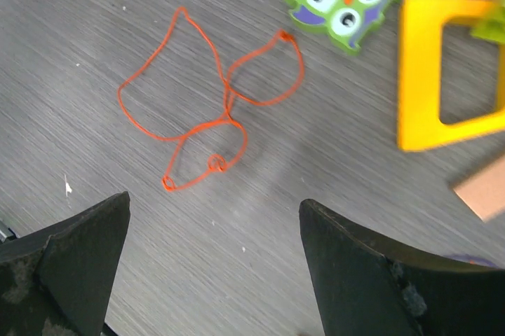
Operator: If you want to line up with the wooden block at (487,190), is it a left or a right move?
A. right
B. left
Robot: A. right
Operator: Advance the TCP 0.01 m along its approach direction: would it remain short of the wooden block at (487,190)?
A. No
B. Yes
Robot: B. Yes
